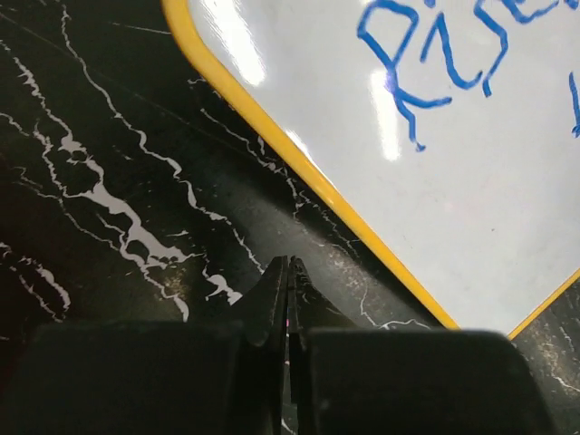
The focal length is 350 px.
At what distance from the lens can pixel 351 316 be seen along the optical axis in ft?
0.279

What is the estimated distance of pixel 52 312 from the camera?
19.3 centimetres

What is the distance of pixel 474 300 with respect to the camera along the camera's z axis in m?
0.225

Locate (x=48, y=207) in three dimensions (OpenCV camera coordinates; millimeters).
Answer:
(-130, -7, 187)

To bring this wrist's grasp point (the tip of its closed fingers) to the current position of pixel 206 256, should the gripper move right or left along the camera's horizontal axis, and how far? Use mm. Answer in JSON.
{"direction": "left", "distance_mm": 48}

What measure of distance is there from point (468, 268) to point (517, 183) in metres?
0.056

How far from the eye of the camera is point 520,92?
183mm

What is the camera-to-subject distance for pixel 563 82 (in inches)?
7.24

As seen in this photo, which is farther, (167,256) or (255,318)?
(167,256)

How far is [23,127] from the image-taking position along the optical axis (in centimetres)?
18.1

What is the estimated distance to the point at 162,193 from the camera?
19.8 cm

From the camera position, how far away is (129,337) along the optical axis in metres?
0.035

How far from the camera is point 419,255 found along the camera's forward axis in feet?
0.667

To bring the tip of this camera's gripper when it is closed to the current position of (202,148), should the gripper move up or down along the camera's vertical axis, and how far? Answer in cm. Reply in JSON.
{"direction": "up", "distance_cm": 6.0}

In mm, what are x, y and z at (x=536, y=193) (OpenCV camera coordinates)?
(143, -16, 204)

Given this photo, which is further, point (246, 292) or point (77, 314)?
point (77, 314)

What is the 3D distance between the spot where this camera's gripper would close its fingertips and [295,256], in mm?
68

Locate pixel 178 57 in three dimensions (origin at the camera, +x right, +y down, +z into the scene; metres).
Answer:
(-0.062, -0.090, 0.192)

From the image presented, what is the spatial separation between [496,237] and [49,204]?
0.834 feet

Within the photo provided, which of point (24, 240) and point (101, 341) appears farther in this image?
point (24, 240)

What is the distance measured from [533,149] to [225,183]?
6.87 inches

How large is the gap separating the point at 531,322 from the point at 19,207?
0.341m

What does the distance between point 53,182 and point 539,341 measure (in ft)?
1.116

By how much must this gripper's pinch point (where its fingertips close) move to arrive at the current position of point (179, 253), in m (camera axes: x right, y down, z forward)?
(-0.062, -0.001, 0.054)

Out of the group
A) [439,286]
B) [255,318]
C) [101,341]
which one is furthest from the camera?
[439,286]

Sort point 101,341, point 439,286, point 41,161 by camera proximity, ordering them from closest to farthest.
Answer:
point 101,341 → point 41,161 → point 439,286

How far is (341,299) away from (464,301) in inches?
3.07
